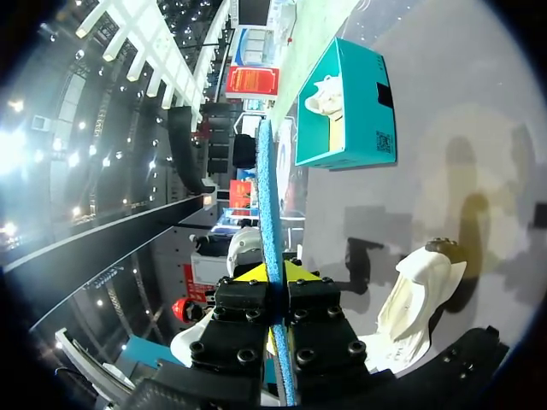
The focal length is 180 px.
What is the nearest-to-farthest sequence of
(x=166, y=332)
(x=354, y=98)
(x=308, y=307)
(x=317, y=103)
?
1. (x=308, y=307)
2. (x=354, y=98)
3. (x=317, y=103)
4. (x=166, y=332)

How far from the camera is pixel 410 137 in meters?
0.278

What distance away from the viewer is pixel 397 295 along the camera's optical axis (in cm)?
20.6

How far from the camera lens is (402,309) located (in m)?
0.210

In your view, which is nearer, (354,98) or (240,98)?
(354,98)

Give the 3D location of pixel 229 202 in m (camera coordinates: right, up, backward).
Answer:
(-2.043, -0.271, -7.577)

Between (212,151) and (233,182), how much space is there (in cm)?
159.6

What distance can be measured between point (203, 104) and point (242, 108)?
5.897 ft

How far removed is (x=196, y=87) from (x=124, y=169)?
4989 millimetres

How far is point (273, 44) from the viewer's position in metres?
5.414

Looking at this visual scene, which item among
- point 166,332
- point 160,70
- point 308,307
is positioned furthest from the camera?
point 166,332

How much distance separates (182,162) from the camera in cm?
669.1

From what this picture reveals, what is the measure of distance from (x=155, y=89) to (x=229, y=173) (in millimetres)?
4742

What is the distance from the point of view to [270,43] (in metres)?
5.388

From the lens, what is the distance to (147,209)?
228.88 inches

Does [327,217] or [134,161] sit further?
[134,161]

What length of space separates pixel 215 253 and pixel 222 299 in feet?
19.345

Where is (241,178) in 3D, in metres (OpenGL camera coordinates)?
(-1.509, 0.742, -7.527)

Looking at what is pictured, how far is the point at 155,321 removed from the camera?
204.26 inches

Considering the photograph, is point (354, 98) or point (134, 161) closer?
point (354, 98)

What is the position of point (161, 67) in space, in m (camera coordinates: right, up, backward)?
(-4.303, 4.838, -4.413)

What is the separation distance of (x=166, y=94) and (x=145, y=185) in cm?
377.8

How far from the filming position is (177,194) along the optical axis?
23.811 ft
